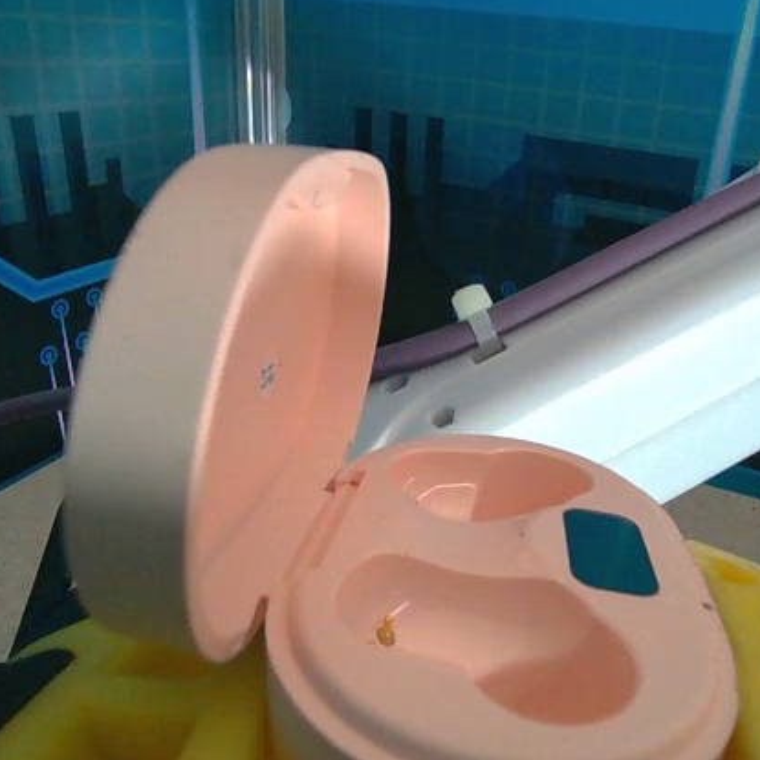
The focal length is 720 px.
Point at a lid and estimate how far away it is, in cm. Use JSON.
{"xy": [193, 506], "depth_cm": 4.6}
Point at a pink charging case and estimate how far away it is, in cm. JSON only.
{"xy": [438, 596], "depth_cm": 6.3}
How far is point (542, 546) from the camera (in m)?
0.068
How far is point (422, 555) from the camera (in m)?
0.065
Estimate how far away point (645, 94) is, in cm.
65.4
